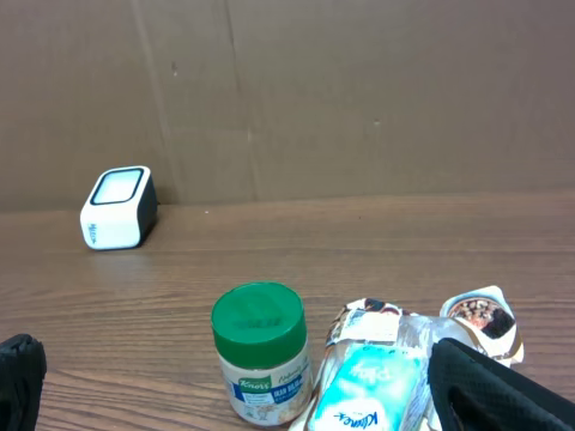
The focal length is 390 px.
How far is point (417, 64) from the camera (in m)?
0.518
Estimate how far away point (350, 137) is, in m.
0.581
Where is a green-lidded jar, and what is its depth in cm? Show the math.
Position in the image: (260, 351)
Endpoints: (220, 359), (308, 348)
Apparent size = √((308 - 220)² + (359 - 348)²) = 89 px
Real size ≈ 5.9 cm
Depth = focal length · real size / apparent size = 390 · 5.9 / 89 = 25.9 cm
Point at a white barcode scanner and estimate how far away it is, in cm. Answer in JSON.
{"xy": [120, 206], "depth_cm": 55.9}
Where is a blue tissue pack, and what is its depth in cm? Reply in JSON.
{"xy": [368, 386], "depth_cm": 22.2}
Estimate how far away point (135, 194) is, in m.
0.572
